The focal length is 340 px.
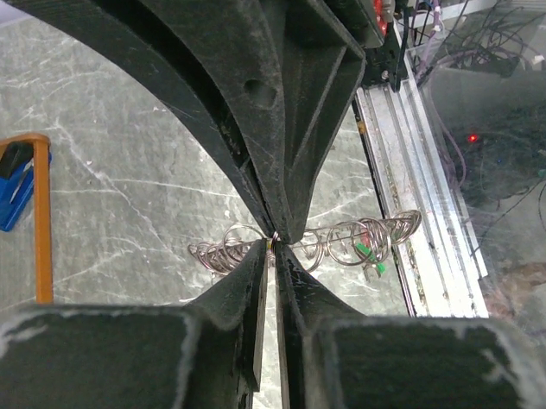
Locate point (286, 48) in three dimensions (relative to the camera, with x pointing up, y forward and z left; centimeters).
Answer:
(4.8, 10.5, -0.4)

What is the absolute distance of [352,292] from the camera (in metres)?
0.47

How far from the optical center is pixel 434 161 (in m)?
0.49

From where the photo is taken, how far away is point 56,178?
1.917 feet

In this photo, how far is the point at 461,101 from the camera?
0.51m

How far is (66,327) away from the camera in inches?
1.36

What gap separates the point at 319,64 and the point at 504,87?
53.0cm

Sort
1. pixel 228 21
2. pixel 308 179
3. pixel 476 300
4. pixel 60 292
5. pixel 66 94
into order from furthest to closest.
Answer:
pixel 66 94 → pixel 60 292 → pixel 476 300 → pixel 308 179 → pixel 228 21

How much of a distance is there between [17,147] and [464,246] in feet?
2.28

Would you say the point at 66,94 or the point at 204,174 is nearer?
the point at 204,174

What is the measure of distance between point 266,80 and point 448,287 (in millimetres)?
463

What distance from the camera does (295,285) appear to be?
0.09 m

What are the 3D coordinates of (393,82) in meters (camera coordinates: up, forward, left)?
(0.185, 0.510, -0.183)

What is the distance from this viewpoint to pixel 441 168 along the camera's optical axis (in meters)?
0.48

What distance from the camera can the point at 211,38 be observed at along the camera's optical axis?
70mm

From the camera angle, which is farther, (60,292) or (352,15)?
(60,292)

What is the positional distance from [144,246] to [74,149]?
226 mm

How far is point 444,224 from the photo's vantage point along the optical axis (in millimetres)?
468

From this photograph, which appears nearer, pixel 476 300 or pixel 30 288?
pixel 476 300

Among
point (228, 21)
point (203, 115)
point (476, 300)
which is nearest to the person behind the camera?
point (228, 21)

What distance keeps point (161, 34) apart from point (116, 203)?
1.744 feet

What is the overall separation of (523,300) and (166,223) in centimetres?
51.5

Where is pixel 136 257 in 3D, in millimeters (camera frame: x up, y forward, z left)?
(-84, 531, 214)
